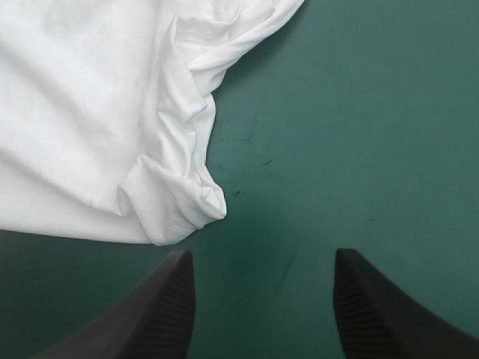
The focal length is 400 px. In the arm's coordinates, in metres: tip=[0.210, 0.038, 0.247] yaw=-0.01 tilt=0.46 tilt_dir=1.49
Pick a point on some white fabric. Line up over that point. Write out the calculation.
White fabric: at (107, 80)
Where the gripper would land: (248, 240)
Offset right in the picture ≈ -0.104 m
Offset up in the picture ≈ 0.114 m
Picture right, in the arm's axes = (cos(yaw), sin(yaw)) = (cos(-0.01), sin(-0.01)) = (1.000, -0.010)
Picture up, in the arm's axes = (-sin(yaw), cos(yaw)) = (0.010, 1.000)
Move = offset right × picture right + offset up × picture up = -0.104 × (1.000, -0.010) + 0.114 × (0.010, 1.000) = (-0.103, 0.115) m
Goal = tip + move = (0.210, 0.038) + (-0.103, 0.115) = (0.107, 0.153) m
Distance to move = √((-0.103)² + 0.115²) = 0.154 m
Lined up to begin with (within 0.02 m)? 0.154 ≥ 0.02, so no
